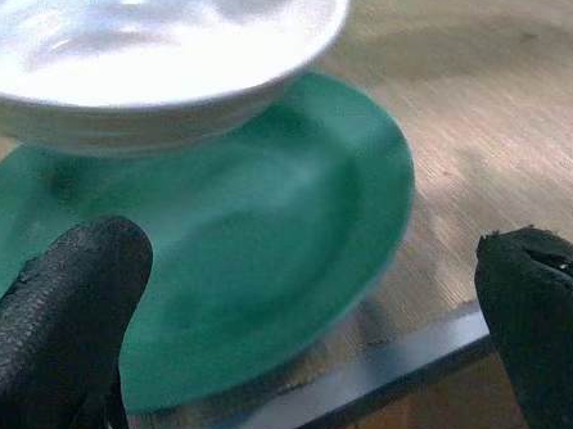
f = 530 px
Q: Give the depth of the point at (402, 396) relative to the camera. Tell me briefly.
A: The estimated depth of the point at (402, 396) from the camera is 19.8 cm.
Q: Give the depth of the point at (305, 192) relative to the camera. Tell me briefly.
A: The estimated depth of the point at (305, 192) from the camera is 25.7 cm.
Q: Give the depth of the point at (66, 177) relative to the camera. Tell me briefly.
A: The estimated depth of the point at (66, 177) from the camera is 27.9 cm.
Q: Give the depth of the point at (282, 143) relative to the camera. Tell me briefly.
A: The estimated depth of the point at (282, 143) from the camera is 28.1 cm.
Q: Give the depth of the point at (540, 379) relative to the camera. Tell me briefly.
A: The estimated depth of the point at (540, 379) from the camera is 7.9 cm.
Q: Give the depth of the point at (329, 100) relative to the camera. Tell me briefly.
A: The estimated depth of the point at (329, 100) from the camera is 28.5 cm.
